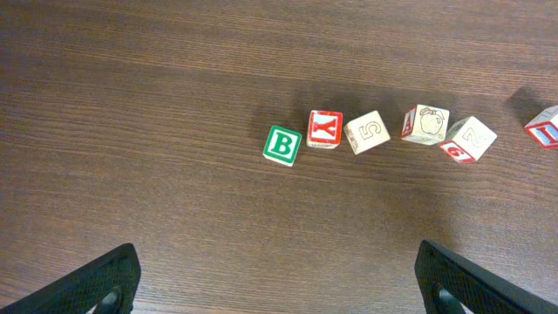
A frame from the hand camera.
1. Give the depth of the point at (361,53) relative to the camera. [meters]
About 0.307 meters
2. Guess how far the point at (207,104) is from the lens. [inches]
About 12.1 inches
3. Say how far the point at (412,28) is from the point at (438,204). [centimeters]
About 19.1 centimeters
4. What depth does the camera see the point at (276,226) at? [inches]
About 11.4 inches
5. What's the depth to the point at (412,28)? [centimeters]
About 30.7 centimeters
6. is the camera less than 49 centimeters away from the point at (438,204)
Yes
